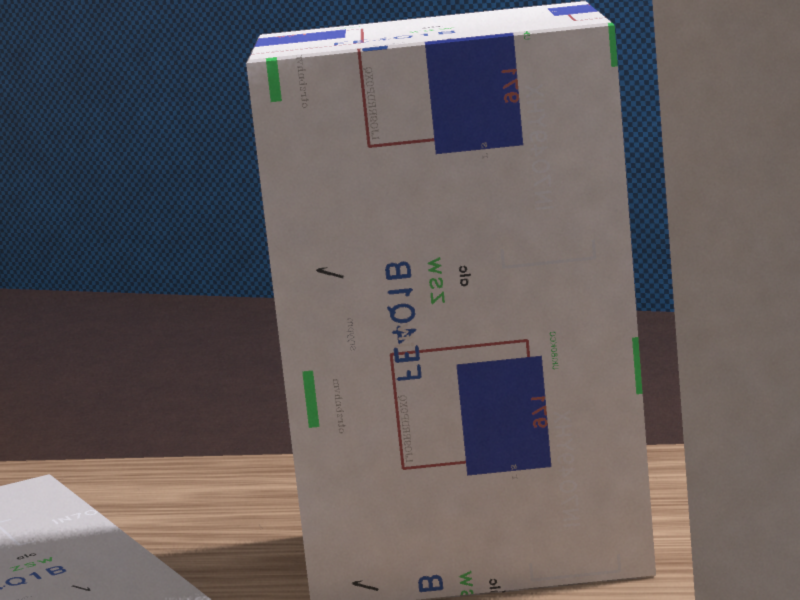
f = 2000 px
What depth does the camera see the box at pixel (456, 302) at? Use a full sentence.
The box at pixel (456, 302) is at a depth of 0.555 meters.
What depth does the camera see the spot at (750, 134) at? Use a full sentence.
The spot at (750, 134) is at a depth of 0.365 meters.
What depth does the camera see the spot at (576, 490) at? Use a full sentence.
The spot at (576, 490) is at a depth of 0.568 meters.
